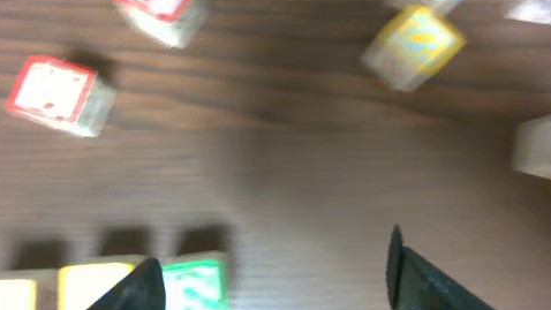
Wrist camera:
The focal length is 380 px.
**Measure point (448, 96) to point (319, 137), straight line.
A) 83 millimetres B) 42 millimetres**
A

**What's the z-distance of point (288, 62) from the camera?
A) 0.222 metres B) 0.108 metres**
A

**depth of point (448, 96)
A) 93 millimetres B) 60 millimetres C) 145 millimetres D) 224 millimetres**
D

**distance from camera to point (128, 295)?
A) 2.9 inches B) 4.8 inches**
A

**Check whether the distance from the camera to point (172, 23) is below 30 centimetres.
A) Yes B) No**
A

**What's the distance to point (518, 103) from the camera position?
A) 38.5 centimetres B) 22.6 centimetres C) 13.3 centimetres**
B

